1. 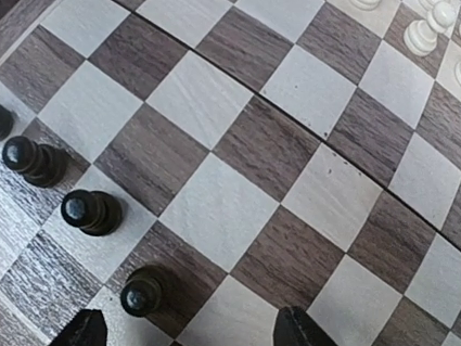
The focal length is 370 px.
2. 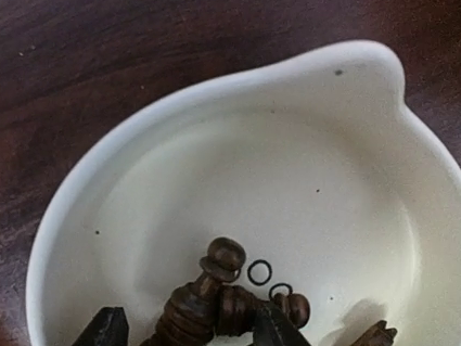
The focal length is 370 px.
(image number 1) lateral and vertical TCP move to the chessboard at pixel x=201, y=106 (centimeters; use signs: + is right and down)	[0.4, -4.1]
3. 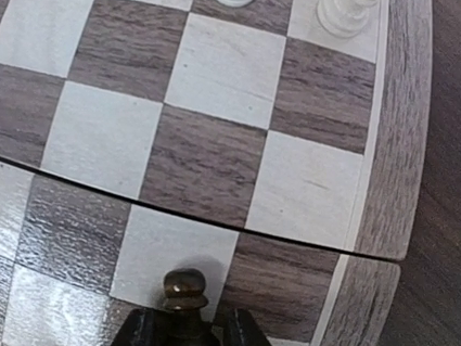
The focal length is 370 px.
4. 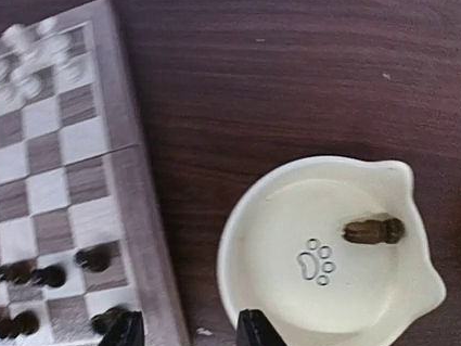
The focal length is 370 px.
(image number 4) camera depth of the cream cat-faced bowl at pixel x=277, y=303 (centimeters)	20.6
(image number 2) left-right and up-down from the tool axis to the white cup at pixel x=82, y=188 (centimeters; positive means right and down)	[-2.6, -4.1]
